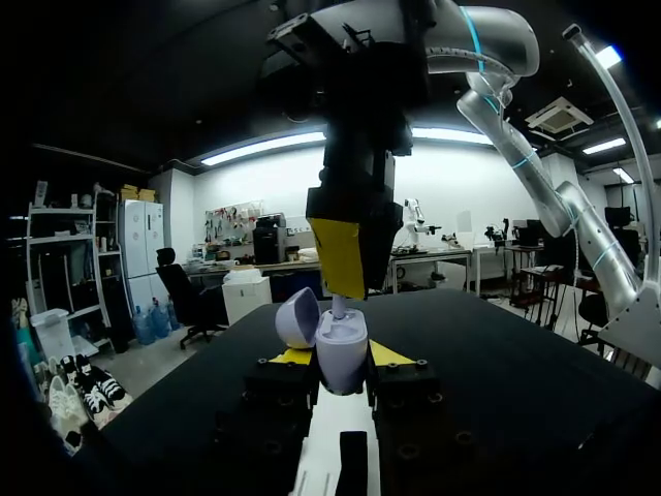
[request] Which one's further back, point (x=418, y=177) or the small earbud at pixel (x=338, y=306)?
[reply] point (x=418, y=177)
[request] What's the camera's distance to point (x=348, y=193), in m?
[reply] approximately 0.077 m
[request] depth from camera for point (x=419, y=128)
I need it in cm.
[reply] approximately 249.7 cm
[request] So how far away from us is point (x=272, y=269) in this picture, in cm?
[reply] approximately 262.1 cm
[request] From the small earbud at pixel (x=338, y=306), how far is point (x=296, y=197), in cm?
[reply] approximately 324.8 cm
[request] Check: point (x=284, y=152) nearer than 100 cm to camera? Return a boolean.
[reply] false
